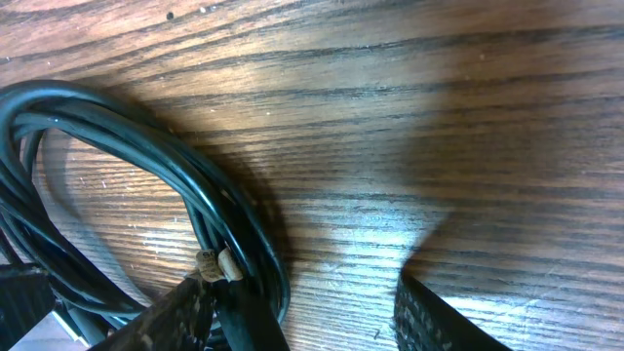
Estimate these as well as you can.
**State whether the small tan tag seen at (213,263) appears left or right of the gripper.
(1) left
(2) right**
(1)

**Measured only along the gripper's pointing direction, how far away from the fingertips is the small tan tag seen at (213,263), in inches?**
0.3 in

